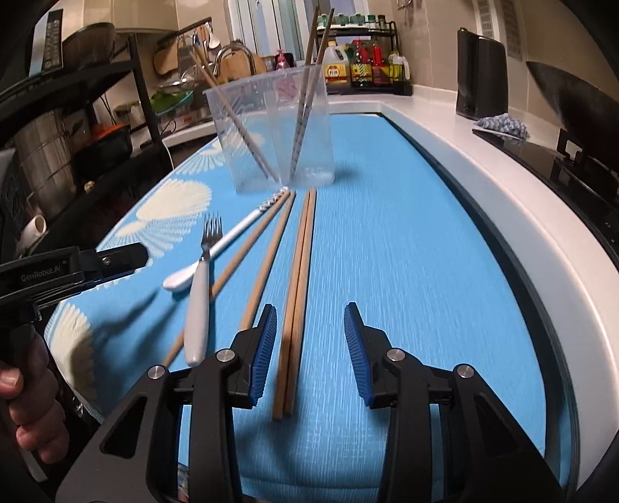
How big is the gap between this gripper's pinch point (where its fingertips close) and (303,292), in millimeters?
40

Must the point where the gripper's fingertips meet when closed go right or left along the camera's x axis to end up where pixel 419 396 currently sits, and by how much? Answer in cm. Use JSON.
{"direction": "right", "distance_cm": 3.2}

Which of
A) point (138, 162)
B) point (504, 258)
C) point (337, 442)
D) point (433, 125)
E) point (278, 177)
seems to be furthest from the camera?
point (138, 162)

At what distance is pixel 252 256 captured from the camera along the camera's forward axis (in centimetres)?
20.7

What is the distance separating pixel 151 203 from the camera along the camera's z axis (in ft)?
1.079

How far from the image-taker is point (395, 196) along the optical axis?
0.854 ft

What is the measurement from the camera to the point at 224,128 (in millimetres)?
258

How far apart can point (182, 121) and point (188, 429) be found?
137.1 centimetres

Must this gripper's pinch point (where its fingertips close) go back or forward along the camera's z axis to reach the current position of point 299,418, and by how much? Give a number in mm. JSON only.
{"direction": "back", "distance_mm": 23}

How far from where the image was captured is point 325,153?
0.273 metres

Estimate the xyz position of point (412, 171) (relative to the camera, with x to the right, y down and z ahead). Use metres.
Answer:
(0.151, -0.118, 0.308)

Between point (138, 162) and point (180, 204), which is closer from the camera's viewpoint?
point (180, 204)

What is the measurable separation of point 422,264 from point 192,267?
198 mm

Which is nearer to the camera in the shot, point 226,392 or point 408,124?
point 226,392

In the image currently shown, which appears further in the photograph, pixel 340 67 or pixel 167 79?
pixel 167 79

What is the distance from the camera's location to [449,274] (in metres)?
0.166

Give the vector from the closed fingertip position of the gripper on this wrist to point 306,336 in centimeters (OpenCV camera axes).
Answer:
(-0.3, 1.6, 1.6)

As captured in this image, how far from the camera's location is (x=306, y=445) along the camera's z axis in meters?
0.094

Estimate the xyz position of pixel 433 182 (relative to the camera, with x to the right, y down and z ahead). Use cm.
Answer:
(16.8, -9.7, 28.1)

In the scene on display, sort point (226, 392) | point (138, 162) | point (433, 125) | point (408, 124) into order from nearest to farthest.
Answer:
point (226, 392) < point (433, 125) < point (408, 124) < point (138, 162)

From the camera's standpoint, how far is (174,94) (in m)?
0.864

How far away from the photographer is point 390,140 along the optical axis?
0.425 meters

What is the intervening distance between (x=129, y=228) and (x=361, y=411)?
0.369 meters

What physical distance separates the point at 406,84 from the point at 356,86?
0.235 meters

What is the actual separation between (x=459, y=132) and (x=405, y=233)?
0.850ft

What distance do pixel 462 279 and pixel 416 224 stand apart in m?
0.078

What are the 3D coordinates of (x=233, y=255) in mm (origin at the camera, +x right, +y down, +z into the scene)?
(-70, 2, 213)
